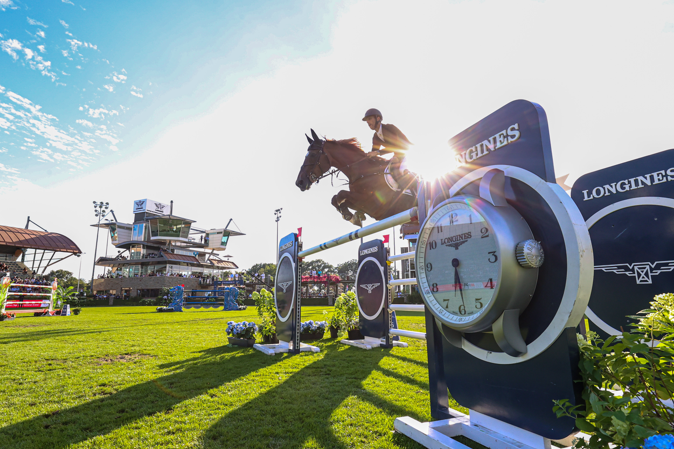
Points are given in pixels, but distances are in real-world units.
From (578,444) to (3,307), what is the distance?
57.0 ft

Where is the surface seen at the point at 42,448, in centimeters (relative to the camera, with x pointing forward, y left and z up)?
(217, 189, -145)

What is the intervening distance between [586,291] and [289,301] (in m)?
4.83

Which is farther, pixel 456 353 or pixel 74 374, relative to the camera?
pixel 74 374

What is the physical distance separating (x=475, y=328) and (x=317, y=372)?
285 centimetres

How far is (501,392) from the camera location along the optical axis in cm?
200

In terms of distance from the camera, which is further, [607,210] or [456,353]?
[607,210]

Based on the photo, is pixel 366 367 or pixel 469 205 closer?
pixel 469 205

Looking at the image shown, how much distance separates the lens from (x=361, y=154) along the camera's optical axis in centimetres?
609

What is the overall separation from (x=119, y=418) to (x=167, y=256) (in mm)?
46335

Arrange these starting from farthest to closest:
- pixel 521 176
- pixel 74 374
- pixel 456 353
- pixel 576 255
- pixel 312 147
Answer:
pixel 312 147
pixel 74 374
pixel 456 353
pixel 521 176
pixel 576 255

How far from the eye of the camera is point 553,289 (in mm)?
1759

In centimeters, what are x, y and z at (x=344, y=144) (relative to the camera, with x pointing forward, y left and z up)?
(622, -14, 145)

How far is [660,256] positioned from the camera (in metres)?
2.76

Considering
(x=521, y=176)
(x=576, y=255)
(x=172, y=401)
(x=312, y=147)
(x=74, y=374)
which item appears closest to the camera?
(x=576, y=255)

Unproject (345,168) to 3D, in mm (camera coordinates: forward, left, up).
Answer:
(6024, -146, 988)

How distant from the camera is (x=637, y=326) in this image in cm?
136

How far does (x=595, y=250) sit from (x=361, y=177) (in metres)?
3.37

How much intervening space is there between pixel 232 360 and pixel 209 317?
34.9 feet

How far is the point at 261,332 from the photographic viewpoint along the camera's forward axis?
650 centimetres

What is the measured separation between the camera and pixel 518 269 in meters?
1.79

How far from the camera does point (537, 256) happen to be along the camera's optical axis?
69.8 inches

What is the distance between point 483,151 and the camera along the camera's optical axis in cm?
227
